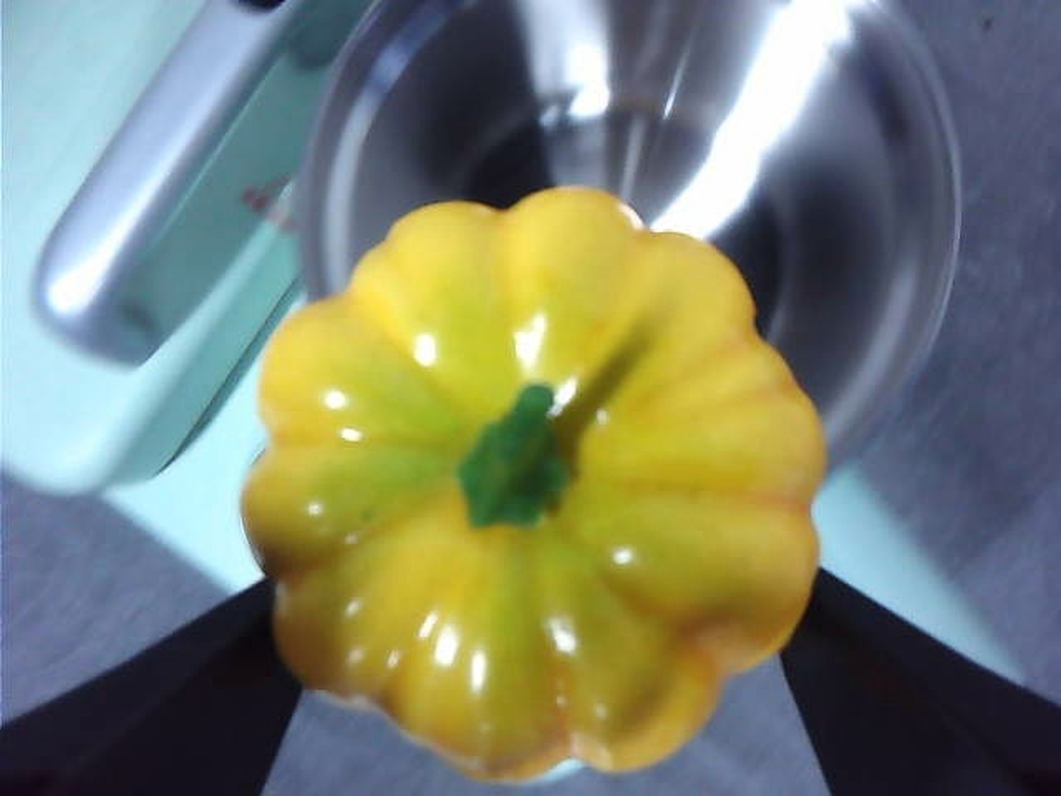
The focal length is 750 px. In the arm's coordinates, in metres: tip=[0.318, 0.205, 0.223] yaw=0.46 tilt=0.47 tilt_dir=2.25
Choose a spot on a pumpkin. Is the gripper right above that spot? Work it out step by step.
Pumpkin: pixel (532, 473)
Going straight down, the gripper lands at: (549, 575)
Gap right in the image ≈ 0.001 m
Gap up in the image ≈ 0.017 m
Image right, in the arm's axes = (cos(yaw), sin(yaw)) = (cos(0.46), sin(0.46)) = (0.896, 0.444)
Image up, in the arm's axes = (-sin(yaw), cos(yaw)) = (-0.444, 0.896)
Move = gap right × image right + gap up × image up = 0.001 × (0.896, 0.444) + 0.017 × (-0.444, 0.896) = (-0.007, 0.016) m
Target = tip + move = (0.318, 0.205) + (-0.007, 0.016) = (0.311, 0.221) m
Distance to move = √((-0.007)² + 0.016²) = 0.017 m
Lined up (within 0.02 m)? 0.017 < 0.02, so yes
